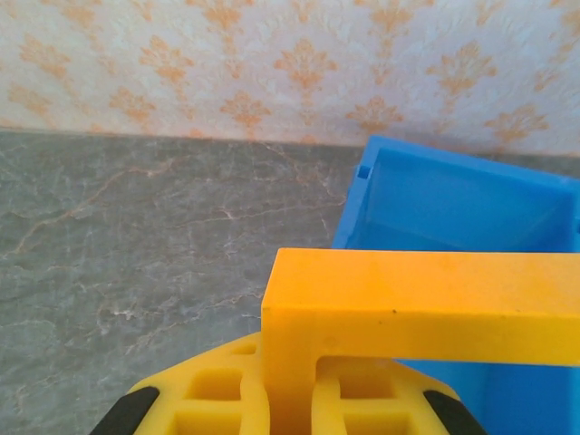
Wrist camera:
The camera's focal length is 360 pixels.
| the point at (x=249, y=242) camera depth | 364 mm. |
| the point at (x=178, y=31) camera depth | 329 mm. |
| the point at (x=434, y=388) camera depth | 63 mm. |
| the point at (x=108, y=396) camera depth | 305 mm. |
| the point at (x=82, y=233) camera depth | 387 mm. |
